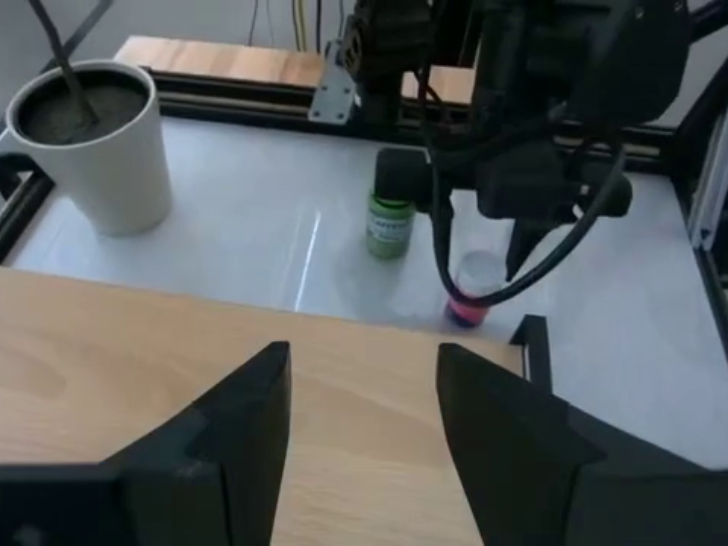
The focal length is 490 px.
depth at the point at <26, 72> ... 2012 millimeters
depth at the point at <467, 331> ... 484 millimeters
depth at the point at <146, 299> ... 309 millimeters
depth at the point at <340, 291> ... 498 millimeters
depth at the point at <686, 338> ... 498 millimeters
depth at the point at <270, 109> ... 631 millimeters
